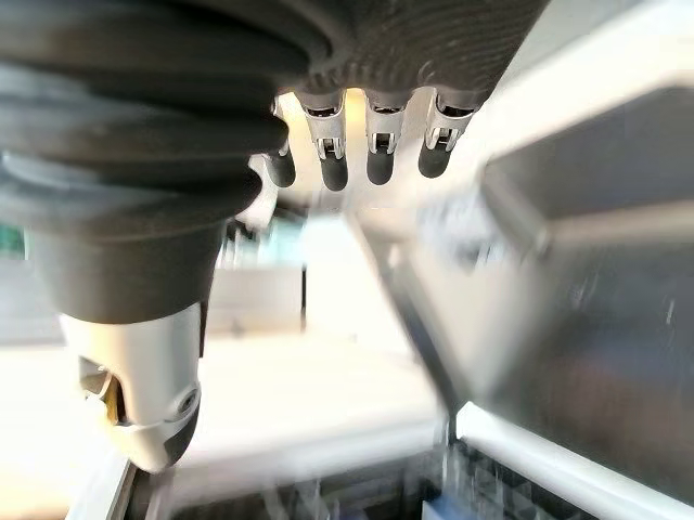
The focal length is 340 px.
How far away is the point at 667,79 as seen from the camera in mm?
251

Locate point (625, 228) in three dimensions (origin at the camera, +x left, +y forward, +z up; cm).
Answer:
(-25.1, 29.2, 4.1)

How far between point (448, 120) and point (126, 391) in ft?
0.43

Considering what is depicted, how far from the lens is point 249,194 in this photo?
0.07 metres

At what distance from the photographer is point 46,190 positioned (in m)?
0.06

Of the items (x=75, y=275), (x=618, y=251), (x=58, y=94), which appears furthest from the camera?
(x=618, y=251)

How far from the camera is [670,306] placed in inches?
10.45

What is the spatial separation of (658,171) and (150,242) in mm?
359

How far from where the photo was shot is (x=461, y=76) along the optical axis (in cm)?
8.3

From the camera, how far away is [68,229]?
5.7 cm

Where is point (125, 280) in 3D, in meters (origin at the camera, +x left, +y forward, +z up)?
(0.042, 0.070, -0.001)

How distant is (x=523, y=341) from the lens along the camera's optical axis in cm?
37.5

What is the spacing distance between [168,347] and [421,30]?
89 millimetres

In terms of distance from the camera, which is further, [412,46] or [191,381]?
[191,381]

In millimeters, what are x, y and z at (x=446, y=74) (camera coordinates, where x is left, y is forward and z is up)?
(-27, 82, 48)

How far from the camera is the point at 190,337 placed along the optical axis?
90 millimetres

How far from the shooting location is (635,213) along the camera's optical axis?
0.28m

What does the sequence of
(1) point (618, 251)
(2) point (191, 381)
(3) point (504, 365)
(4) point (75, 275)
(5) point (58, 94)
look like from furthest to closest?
1. (3) point (504, 365)
2. (1) point (618, 251)
3. (2) point (191, 381)
4. (4) point (75, 275)
5. (5) point (58, 94)

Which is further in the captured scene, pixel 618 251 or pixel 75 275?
pixel 618 251

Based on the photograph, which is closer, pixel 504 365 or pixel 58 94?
pixel 58 94

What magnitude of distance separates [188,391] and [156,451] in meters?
0.02

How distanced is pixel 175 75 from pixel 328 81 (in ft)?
0.14
